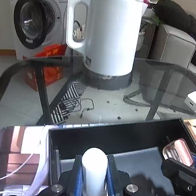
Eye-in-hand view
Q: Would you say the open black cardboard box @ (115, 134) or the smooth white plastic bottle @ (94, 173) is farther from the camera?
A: The open black cardboard box is farther.
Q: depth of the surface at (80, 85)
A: Roughly 35.3 cm.
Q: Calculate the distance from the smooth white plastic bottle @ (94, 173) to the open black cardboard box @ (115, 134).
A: It comes to 9.3 cm.
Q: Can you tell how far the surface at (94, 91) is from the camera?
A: Estimated at 33.9 cm.
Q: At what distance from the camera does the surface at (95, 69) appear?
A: I'd estimate 40.0 cm.
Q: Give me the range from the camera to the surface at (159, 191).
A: That's 16.8 cm.
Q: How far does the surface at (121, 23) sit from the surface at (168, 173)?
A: My estimate is 31.7 cm.
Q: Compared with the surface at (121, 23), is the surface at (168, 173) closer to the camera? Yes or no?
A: Yes.
